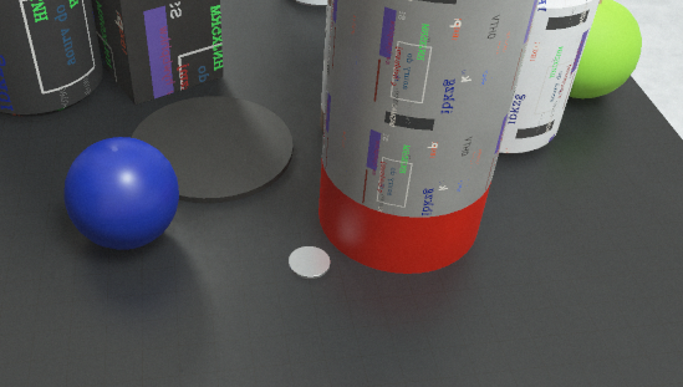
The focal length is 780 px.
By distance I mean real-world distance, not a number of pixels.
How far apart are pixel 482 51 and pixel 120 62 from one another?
26.0 centimetres

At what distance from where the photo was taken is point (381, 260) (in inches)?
15.52

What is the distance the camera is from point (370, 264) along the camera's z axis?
0.40 m

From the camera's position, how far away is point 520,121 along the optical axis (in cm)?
45.3

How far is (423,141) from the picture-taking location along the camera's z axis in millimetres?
341

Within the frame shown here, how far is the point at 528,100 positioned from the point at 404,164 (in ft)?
0.41

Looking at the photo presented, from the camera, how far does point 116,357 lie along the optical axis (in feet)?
1.14

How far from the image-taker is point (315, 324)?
1.214 ft

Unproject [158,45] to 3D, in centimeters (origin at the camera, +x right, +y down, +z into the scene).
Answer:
(-11.2, -9.1, 47.5)

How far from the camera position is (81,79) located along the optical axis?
1.559 ft

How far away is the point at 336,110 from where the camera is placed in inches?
14.13

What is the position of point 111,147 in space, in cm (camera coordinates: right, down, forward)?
(-11.1, -2.2, 37.0)

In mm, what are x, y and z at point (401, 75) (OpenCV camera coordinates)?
(24, -48, 321)

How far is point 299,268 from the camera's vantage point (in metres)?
0.39
